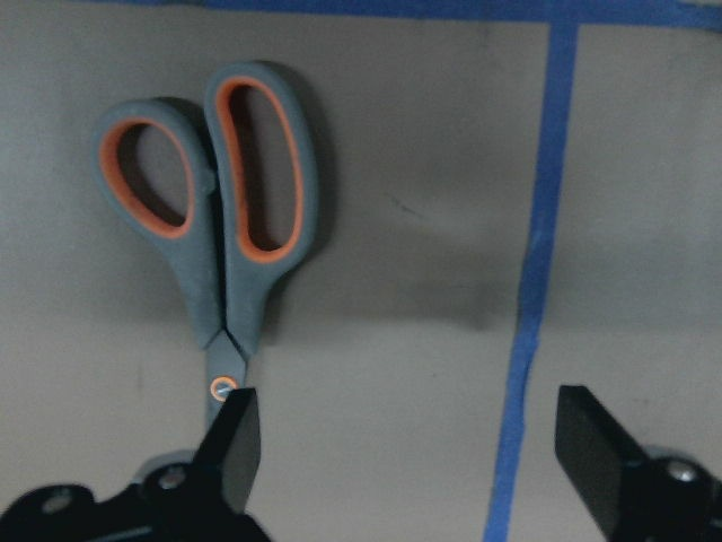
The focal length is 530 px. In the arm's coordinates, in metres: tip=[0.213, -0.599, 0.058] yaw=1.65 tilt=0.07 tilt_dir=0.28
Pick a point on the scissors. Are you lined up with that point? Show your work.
Scissors: at (226, 260)
Where the gripper would land: (398, 318)
Gap right in the picture ≈ -0.068 m
Gap up in the picture ≈ 0.028 m
Picture right, in the arm's axes = (cos(yaw), sin(yaw)) = (cos(1.65), sin(1.65)) = (-0.079, 0.997)
Picture up, in the arm's axes = (-sin(yaw), cos(yaw)) = (-0.997, -0.079)
Move = gap right × picture right + gap up × picture up = -0.068 × (-0.079, 0.997) + 0.028 × (-0.997, -0.079) = (-0.023, -0.070) m
New position = tip + move = (0.213, -0.599) + (-0.023, -0.070) = (0.190, -0.669) m
Length of the move = √((-0.023)² + (-0.070)²) = 0.074 m
Lined up (within 0.02 m)? 0.074 ≥ 0.02, so no
